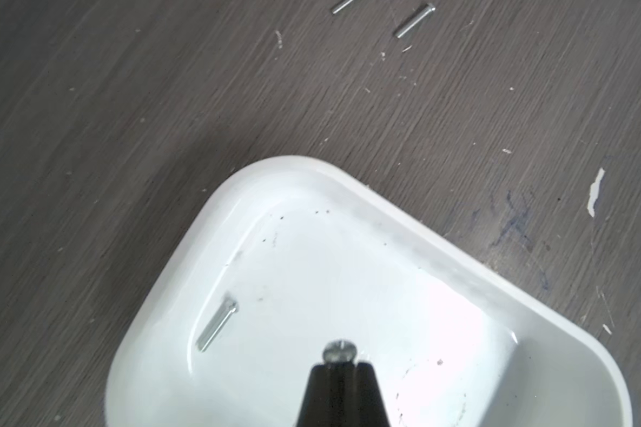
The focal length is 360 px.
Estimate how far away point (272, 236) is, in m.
0.229
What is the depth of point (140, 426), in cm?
18.1
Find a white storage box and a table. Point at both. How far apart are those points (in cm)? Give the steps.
White storage box: pixel (166, 297), depth ≈ 17.6 cm
Table: pixel (31, 94), depth ≈ 22.3 cm
Difference across the image ≈ 14.7 cm
Depth difference = 22.3 − 17.6 = 4.7 cm
Total distance = √(difference across the image² + depth difference²) = √(14.7² + 4.7²) = 15.4 cm
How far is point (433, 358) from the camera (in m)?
0.236
